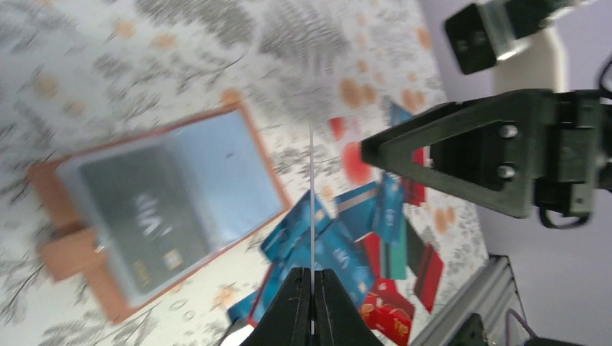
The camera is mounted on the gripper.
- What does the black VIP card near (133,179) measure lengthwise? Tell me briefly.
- About 3.3 inches, I think.
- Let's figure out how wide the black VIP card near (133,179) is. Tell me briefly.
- Something like 2.1 inches.
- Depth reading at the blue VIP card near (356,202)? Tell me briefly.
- Roughly 14.1 inches from the viewpoint.
